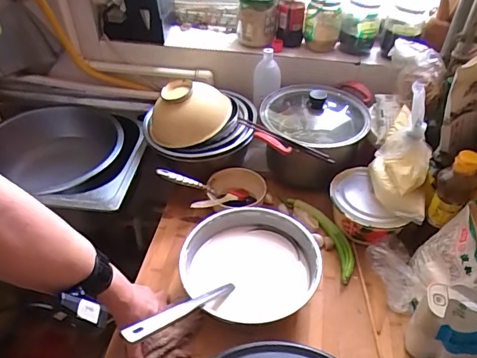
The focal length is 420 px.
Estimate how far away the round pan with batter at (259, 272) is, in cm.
71.9
